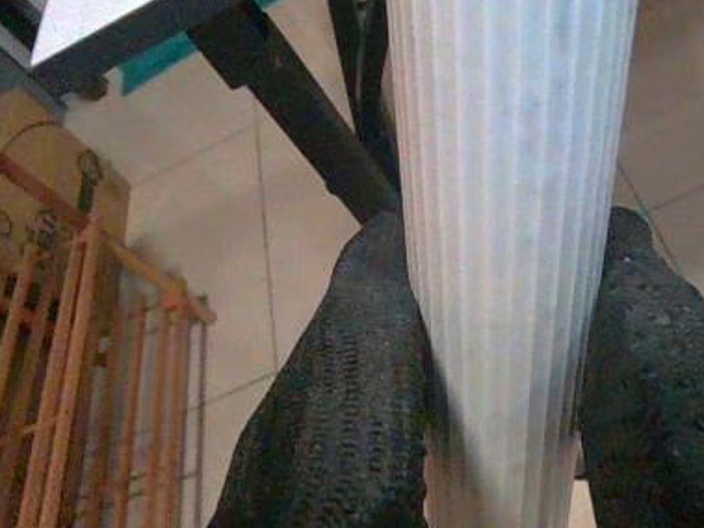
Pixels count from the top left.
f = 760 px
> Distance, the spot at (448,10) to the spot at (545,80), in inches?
Approx. 0.4 in.
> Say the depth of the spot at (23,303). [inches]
Approx. 42.6 in.
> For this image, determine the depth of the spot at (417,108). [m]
Approx. 0.066 m.
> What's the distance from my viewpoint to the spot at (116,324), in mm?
Approx. 1261 mm.
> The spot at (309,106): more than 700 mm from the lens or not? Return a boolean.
False
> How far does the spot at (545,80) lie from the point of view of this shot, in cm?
Approx. 5.8 cm.
